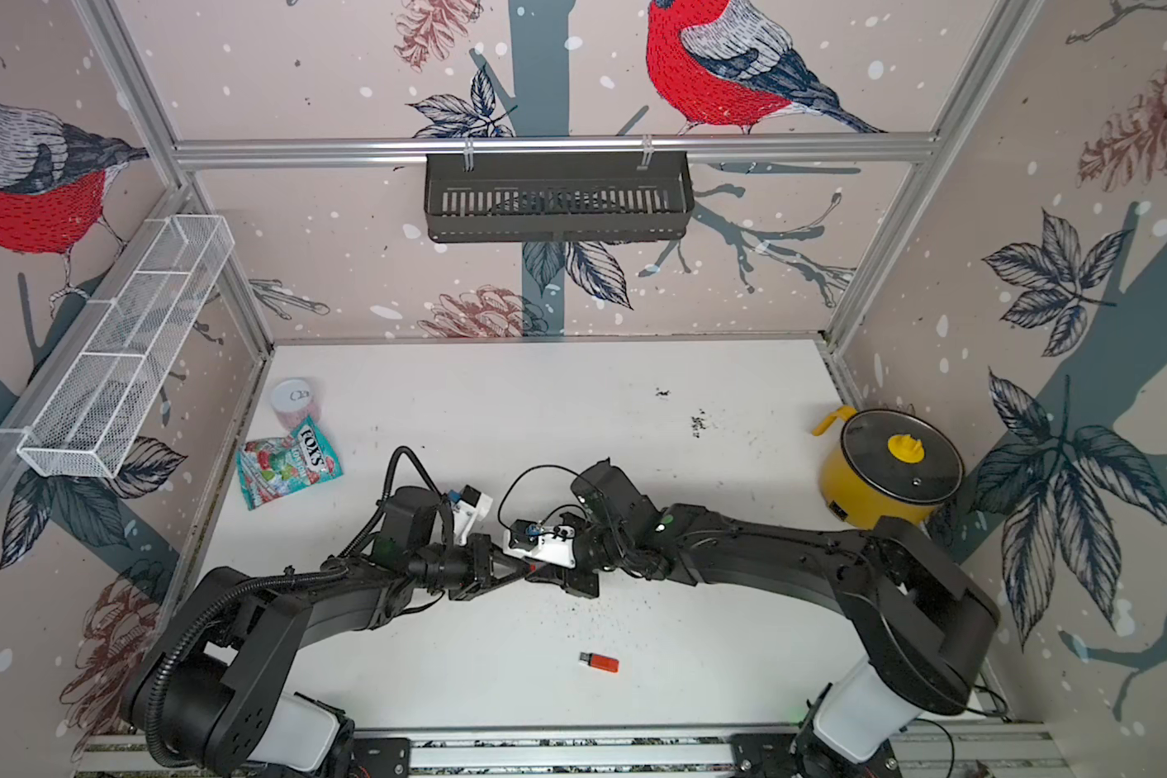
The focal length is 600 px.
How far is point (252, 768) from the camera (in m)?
0.74
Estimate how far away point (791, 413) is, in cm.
112.4
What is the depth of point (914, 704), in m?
0.48
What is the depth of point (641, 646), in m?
0.85
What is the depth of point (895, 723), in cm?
54.3
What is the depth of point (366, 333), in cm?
126.8
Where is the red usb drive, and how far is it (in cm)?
(592, 660), 83.0 cm
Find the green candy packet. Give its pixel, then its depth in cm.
(268, 468), 99.4 cm
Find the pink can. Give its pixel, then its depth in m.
(292, 400), 1.071 m
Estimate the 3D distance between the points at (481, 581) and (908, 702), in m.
0.45
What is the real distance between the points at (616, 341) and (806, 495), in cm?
47.4
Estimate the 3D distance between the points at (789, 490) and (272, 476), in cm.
86.0
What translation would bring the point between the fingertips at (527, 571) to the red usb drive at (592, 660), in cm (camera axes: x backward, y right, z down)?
1.1, 9.0, 12.0
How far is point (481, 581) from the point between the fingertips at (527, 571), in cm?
10.5
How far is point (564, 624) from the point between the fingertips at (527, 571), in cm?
10.6
